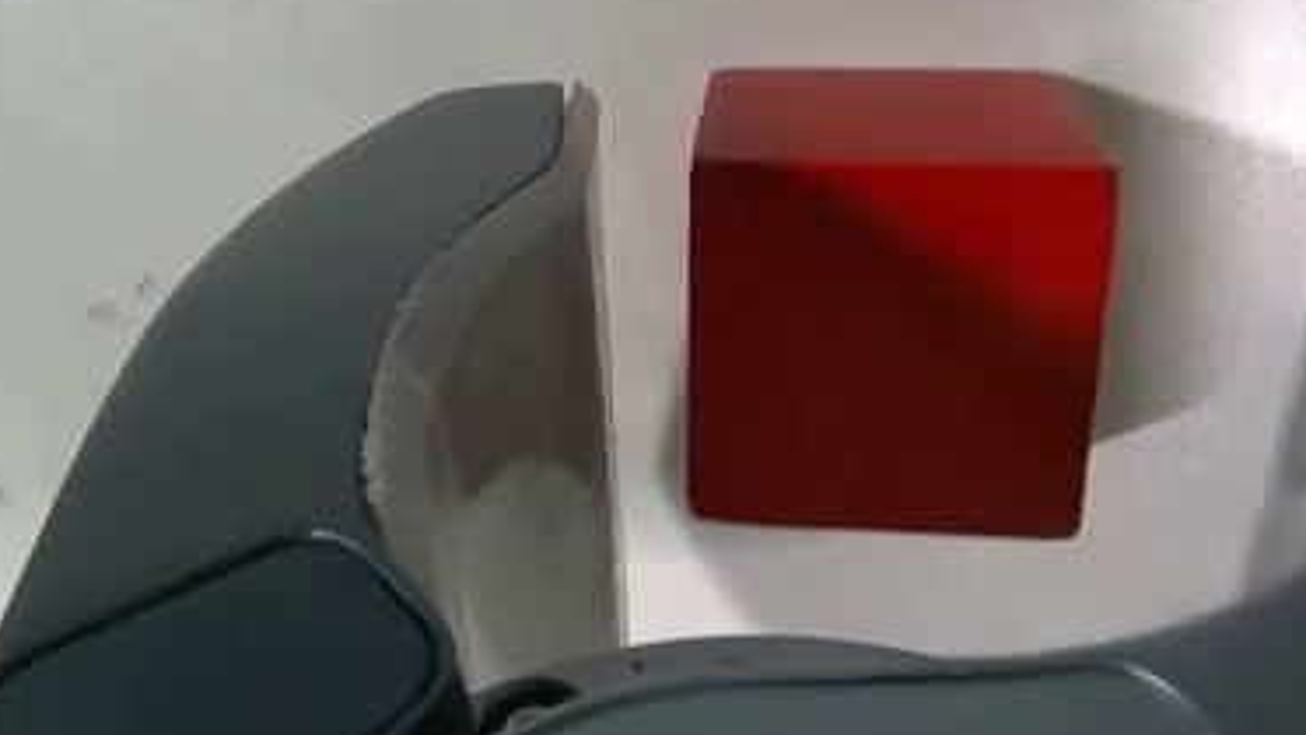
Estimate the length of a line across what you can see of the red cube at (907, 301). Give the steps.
True size ~ 3.9 cm
Opposite edges: (691, 295), (1107, 307)
Size in pixels = sqrt((1107 - 691)**2 + (307 - 295)**2) = 416 px
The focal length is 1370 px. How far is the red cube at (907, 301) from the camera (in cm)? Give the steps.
Distance from the camera = focal length * true size / size in pixels = 1370 * 3.9 / 416 = 12.8 cm
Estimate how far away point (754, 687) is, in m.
0.06
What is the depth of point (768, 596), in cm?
19.2
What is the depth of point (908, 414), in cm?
13.3
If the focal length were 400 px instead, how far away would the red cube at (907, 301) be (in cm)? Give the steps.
Distance from the camera = focal length * true size / size in pixels = 400 * 3.9 / 416 = 3.8 cm
